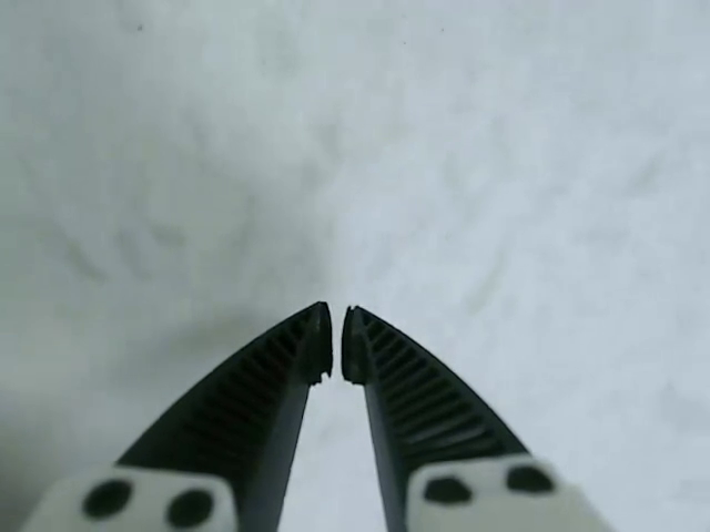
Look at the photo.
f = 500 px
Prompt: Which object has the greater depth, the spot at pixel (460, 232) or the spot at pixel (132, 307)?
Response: the spot at pixel (460, 232)

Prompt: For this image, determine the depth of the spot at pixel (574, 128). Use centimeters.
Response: 18.1 cm

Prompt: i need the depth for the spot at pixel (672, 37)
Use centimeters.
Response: 18.6 cm

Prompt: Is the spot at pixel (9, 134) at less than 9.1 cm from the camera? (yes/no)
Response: no

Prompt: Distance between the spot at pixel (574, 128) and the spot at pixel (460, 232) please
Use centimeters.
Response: 5.6 cm

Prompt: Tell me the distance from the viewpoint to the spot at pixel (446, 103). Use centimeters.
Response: 17.2 cm

